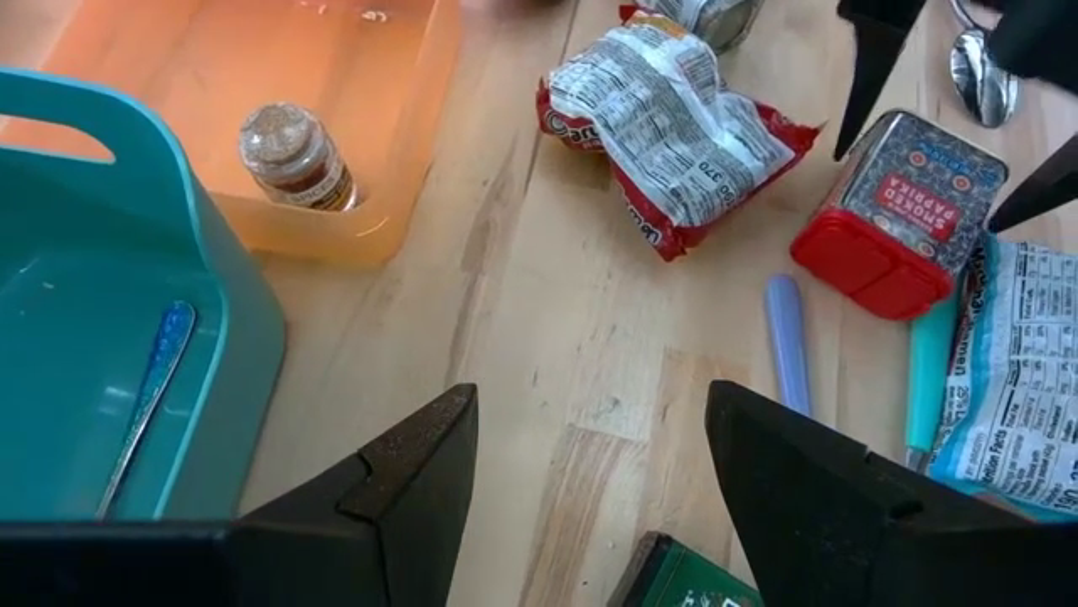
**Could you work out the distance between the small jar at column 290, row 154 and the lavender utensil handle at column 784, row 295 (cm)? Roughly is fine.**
25

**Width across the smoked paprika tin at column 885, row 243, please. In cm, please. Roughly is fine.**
7

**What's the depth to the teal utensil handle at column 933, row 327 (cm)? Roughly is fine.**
27

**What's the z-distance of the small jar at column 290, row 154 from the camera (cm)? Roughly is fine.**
24

